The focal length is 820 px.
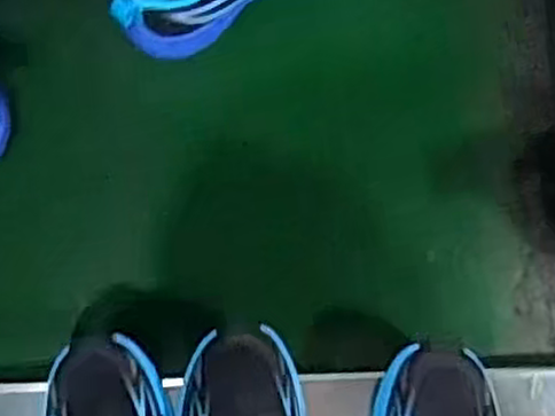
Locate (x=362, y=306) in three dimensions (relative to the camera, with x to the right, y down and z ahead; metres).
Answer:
(0.069, 0.079, 0.680)

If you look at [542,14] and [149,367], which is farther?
[542,14]

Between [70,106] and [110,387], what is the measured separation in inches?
12.29

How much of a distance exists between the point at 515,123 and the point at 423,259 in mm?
143

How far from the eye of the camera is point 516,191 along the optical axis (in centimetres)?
69.4

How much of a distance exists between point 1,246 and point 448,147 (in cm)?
40.9

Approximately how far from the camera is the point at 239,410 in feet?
1.893

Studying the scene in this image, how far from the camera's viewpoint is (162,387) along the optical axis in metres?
0.613

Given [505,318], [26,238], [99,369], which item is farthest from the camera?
[26,238]

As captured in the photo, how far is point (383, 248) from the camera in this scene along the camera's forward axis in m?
0.689

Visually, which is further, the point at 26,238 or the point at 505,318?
the point at 26,238

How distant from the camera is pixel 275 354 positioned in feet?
1.956

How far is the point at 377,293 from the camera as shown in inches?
26.80

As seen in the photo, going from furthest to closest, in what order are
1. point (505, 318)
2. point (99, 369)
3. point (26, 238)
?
point (26, 238) → point (505, 318) → point (99, 369)

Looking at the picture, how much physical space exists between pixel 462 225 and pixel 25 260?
390 millimetres

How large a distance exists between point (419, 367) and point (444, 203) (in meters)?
0.161

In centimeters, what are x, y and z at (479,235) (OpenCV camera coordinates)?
(16.7, 2.2, 69.0)

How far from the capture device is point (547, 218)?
684 millimetres

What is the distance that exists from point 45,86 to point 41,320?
219mm

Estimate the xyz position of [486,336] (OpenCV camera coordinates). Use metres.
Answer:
(0.165, 0.101, 0.669)

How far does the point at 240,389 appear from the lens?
585 millimetres

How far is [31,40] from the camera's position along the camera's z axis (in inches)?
30.00
